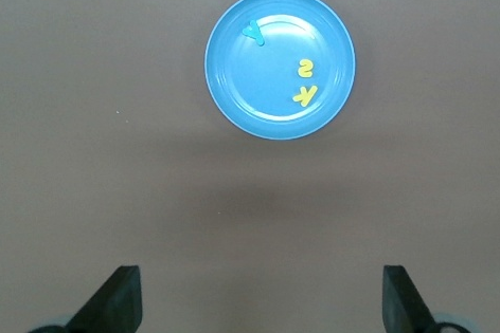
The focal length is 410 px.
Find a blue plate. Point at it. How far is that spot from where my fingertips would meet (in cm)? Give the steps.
Where the fingertips would meet: at (263, 274), depth ≈ 16.4 cm
Blue plate: at (280, 51), depth ≈ 55.3 cm
Forward = object depth - fingertip depth = 55.3 - 16.4 = 38.9 cm
Right of the fingertips ≈ -0.2 cm
Down from the fingertips ≈ -15.5 cm
Distance = sqrt(forward^2 + right^2 + down^2) = sqrt(38.9^2 + (-0.2)^2 + (-15.5)^2) = 41.9 cm
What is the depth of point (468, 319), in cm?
64.0
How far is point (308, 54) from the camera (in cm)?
55.4
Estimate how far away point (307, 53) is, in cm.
55.4
